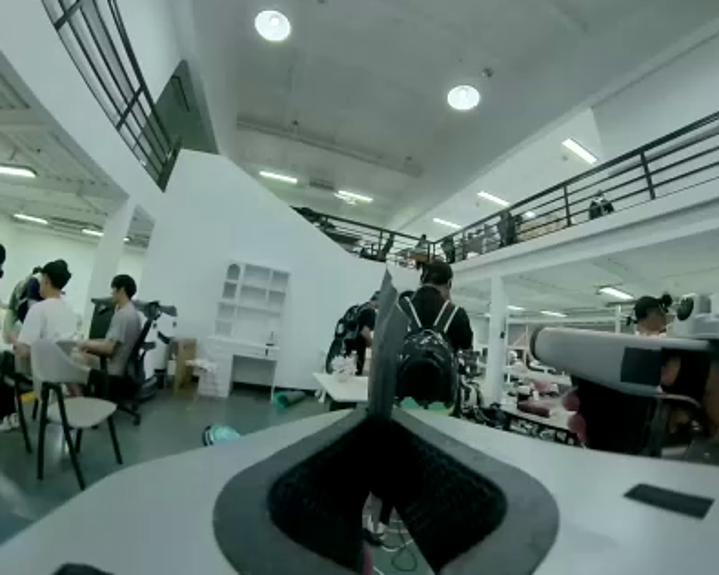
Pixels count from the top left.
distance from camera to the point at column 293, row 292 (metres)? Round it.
The camera is 4.7 metres from the point at column 293, row 292.
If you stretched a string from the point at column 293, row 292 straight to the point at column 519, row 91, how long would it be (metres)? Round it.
approx 6.1 metres
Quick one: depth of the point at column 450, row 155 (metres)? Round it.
Estimated at 7.3 metres.
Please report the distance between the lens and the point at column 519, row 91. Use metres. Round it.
Maybe 4.5 metres.
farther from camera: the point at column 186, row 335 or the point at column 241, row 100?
The point at column 241, row 100 is the farther one.
